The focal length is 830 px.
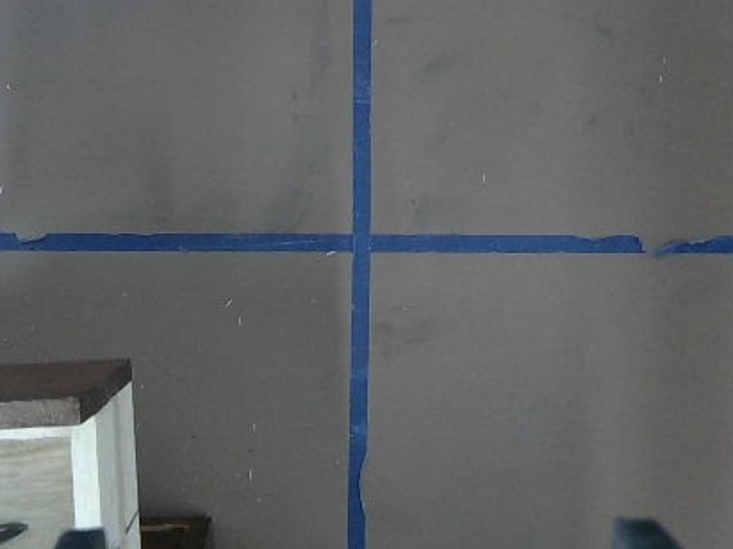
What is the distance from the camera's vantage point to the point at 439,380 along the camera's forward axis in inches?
18.37

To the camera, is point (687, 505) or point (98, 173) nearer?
point (98, 173)

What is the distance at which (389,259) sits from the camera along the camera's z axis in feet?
1.50

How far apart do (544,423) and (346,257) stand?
0.14 metres

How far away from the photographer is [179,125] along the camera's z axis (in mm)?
440

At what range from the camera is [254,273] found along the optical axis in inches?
17.79

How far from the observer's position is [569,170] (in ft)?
1.51

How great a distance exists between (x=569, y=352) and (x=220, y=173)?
21.6 cm

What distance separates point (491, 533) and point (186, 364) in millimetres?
195

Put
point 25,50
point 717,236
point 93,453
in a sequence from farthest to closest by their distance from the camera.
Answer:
point 717,236
point 25,50
point 93,453

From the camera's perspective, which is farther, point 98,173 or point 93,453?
point 98,173

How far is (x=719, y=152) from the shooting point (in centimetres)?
46.5

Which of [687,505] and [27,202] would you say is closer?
[27,202]

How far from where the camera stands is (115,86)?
1.427ft

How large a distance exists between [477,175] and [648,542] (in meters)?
0.33

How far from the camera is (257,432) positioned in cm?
46.2

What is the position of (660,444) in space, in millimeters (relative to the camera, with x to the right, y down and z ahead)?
(162, 94, 480)

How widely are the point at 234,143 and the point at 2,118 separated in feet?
0.42

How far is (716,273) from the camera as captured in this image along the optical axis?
47.2 centimetres

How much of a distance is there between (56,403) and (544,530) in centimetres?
30.2

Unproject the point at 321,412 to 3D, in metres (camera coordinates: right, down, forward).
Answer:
(-0.025, 0.077, 0.463)

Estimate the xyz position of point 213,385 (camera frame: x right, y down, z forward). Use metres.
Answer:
(-0.085, 0.062, 0.457)

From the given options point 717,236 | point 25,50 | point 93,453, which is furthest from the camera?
point 717,236
